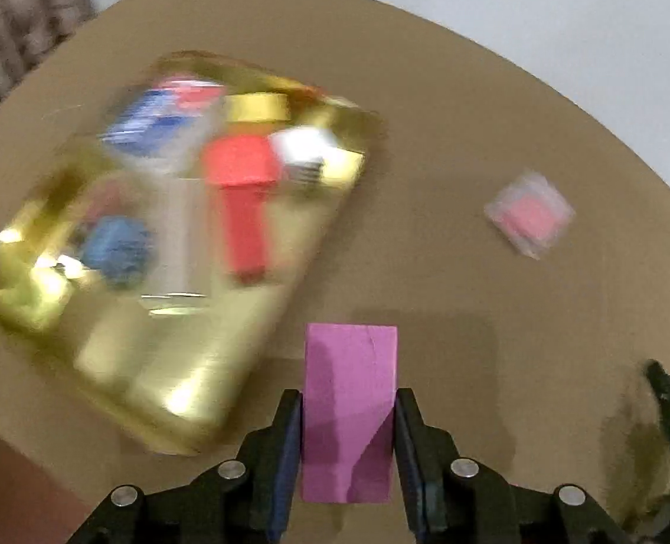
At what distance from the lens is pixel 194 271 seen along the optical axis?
22.2 centimetres

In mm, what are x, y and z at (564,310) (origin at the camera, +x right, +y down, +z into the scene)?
(195, 29, 265)

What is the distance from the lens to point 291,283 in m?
0.232

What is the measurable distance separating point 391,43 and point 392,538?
47.2 centimetres

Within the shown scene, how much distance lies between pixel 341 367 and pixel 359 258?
0.478 feet

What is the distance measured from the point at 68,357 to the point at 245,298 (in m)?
0.130

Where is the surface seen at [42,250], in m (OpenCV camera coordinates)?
(-0.219, -0.023, 0.209)

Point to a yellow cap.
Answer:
[257,108]

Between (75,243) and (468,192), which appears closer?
(75,243)

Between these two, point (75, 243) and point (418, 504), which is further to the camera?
point (75, 243)

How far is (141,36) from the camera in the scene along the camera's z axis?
0.318 meters

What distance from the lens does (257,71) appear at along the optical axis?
1.011ft

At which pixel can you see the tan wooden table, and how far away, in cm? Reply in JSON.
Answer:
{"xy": [470, 155], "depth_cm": 30.8}

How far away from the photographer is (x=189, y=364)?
20.1 cm

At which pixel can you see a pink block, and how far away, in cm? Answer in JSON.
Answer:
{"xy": [350, 415], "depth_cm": 10.2}

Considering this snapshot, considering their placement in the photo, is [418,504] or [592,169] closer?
[418,504]

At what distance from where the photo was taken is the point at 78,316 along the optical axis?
19.8cm

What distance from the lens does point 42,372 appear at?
0.587 feet

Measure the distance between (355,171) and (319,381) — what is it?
0.670 feet

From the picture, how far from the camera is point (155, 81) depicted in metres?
0.289
